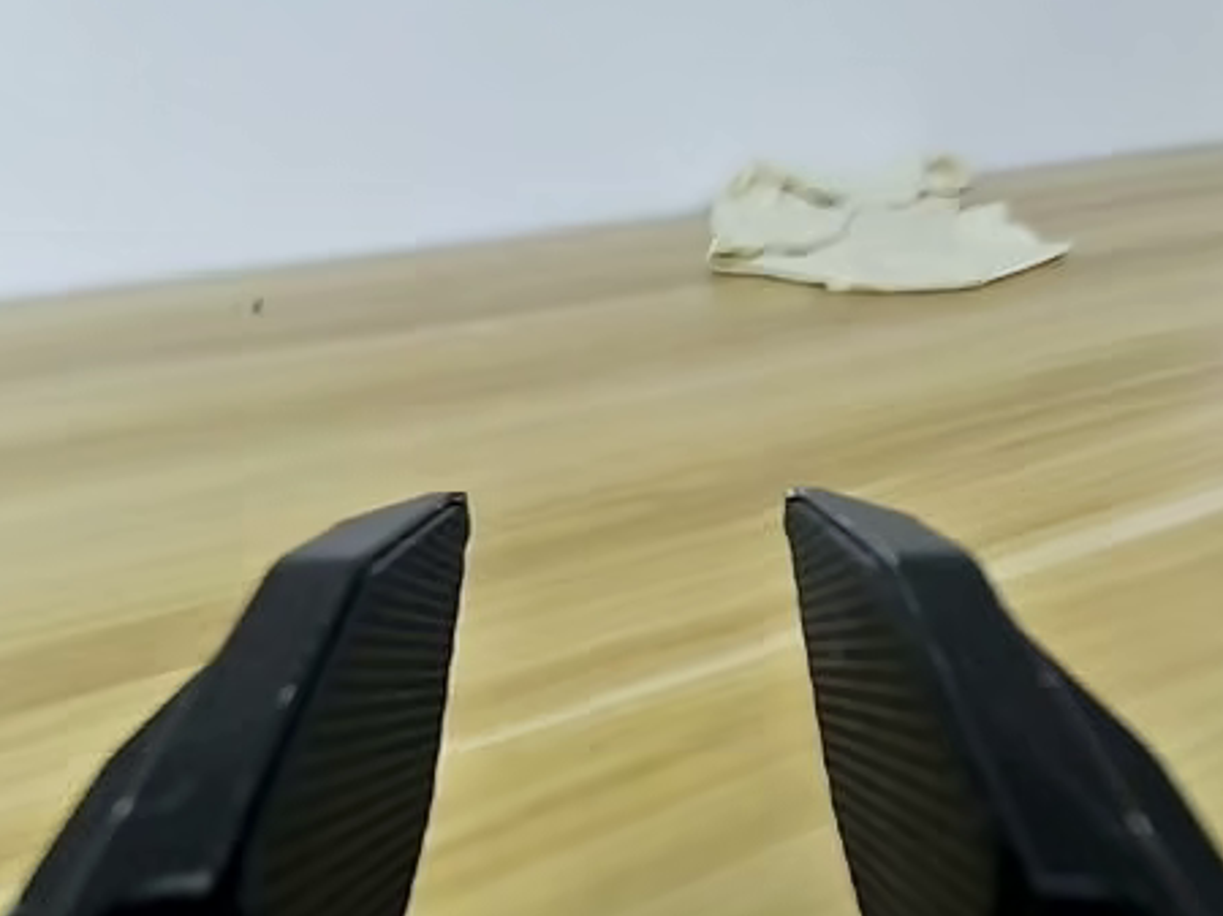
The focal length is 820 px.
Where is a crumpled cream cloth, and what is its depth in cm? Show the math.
Position in the image: (873, 226)
Edge pixels: (710, 224), (1025, 224)
Span in the image = 1025 − 710 = 315 px
Real span ≈ 22.8 cm
Depth = focal length × real span / span in the image = 820 × 22.8 / 315 = 59.4 cm
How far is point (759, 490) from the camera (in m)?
0.299
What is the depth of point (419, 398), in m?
0.387
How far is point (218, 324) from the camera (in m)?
0.488
